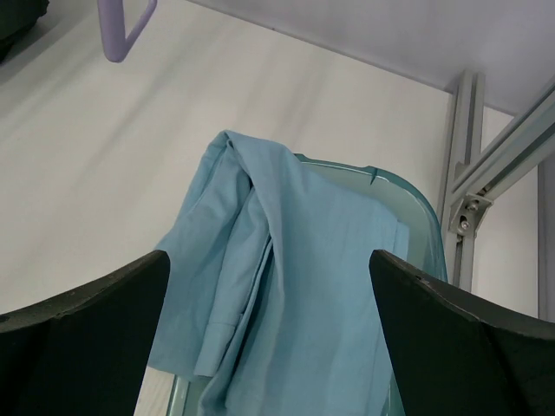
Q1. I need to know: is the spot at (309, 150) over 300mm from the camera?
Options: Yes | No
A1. Yes

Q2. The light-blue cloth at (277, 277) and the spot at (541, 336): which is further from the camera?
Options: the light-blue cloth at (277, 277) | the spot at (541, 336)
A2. the light-blue cloth at (277, 277)

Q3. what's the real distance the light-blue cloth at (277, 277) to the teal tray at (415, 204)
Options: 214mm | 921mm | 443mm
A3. 214mm

